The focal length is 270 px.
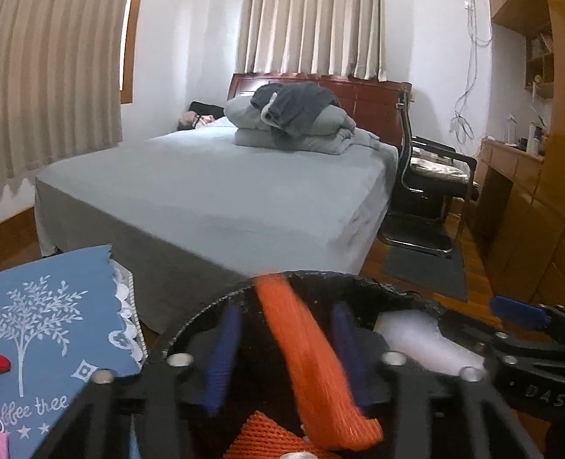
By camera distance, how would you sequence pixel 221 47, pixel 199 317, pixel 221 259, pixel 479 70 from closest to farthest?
pixel 199 317 < pixel 221 259 < pixel 479 70 < pixel 221 47

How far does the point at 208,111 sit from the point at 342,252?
2.53 meters

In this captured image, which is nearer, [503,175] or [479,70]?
[503,175]

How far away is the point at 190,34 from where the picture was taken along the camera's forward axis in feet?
7.55

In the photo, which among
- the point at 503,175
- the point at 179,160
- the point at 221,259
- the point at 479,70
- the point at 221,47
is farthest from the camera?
the point at 221,47

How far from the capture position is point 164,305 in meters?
0.69

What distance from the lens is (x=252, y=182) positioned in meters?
0.88

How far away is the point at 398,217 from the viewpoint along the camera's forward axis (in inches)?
71.86

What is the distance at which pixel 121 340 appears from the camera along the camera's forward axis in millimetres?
249

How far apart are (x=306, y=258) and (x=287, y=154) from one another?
0.94 m

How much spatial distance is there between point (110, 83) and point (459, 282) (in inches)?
113.01

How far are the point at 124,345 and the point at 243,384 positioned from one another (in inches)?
5.88

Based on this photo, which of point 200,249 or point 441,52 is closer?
point 200,249

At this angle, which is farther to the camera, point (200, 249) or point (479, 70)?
point (479, 70)

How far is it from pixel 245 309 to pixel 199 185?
62.9 centimetres

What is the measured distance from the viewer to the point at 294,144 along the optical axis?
1.43 meters

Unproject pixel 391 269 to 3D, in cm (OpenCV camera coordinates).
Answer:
(55.5, 20.1, 127.7)

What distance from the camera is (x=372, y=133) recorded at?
206.8 cm

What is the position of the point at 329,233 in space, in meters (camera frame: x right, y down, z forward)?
(0.106, 0.009, 0.607)

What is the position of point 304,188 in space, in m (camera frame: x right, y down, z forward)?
(0.069, -0.132, 0.857)

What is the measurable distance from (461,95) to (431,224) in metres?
1.18

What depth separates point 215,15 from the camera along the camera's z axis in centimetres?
231.5

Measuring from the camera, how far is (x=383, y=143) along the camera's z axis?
199.5 centimetres
